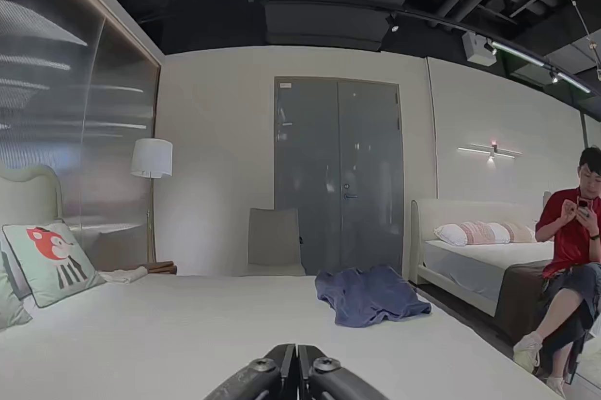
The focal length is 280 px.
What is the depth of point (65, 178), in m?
1.41
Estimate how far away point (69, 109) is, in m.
1.35
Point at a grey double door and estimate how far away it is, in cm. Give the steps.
Location: (339, 174)
Edges: (273, 175), (404, 175)
Apparent size = 404 - 273 = 131 px
Physical size ≈ 145.2 cm
Depth = focal length × physical size / apparent size = 280 × 145.2 / 131 = 310.4 cm
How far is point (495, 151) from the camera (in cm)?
289.5
